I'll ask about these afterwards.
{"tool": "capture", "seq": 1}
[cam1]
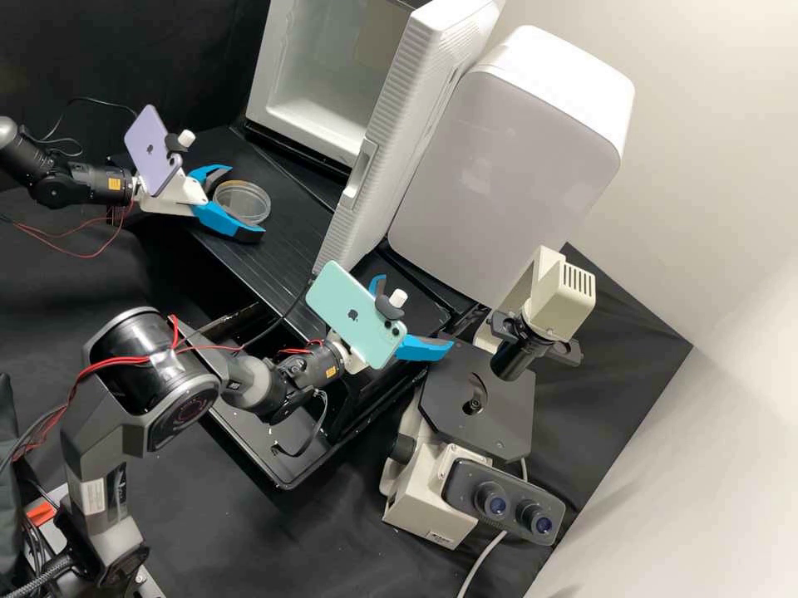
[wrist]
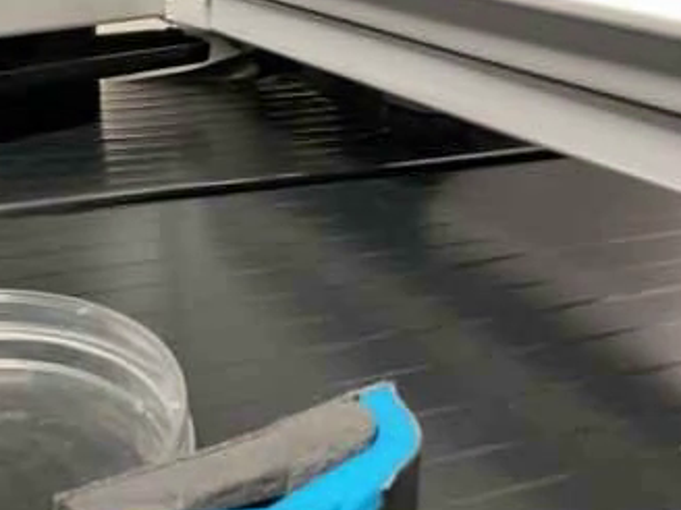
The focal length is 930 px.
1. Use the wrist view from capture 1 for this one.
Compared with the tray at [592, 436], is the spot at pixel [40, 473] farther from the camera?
no
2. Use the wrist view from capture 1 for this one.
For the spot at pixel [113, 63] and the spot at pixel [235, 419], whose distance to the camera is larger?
the spot at pixel [113, 63]
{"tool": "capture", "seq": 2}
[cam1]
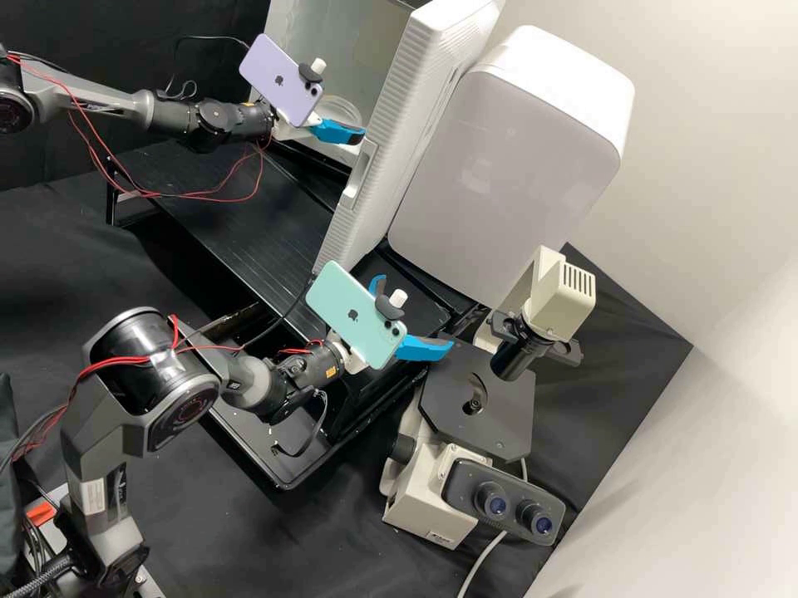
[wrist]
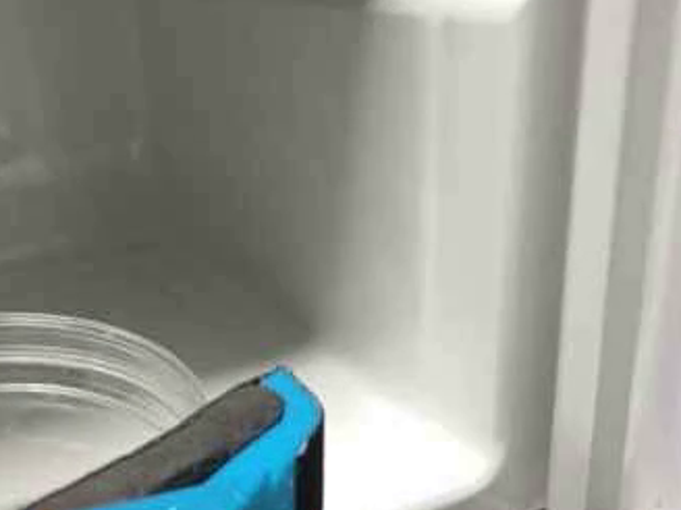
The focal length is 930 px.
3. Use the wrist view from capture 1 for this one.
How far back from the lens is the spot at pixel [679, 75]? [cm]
25 centimetres
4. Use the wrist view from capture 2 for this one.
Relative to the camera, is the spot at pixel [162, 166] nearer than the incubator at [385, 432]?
no
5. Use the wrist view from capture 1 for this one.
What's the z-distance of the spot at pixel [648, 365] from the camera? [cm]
25 centimetres
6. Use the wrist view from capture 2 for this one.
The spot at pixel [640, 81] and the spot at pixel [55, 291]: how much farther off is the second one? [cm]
22 centimetres
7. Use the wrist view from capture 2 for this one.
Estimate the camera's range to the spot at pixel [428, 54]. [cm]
27 centimetres
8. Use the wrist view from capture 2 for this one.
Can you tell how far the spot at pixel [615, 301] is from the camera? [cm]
24 centimetres
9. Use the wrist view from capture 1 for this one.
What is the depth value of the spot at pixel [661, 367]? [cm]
25 centimetres
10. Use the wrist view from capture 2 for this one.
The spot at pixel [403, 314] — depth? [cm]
31 centimetres
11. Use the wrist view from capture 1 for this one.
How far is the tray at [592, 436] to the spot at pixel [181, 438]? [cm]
10 centimetres
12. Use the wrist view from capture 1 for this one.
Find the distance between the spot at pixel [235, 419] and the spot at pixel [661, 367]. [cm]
11 centimetres
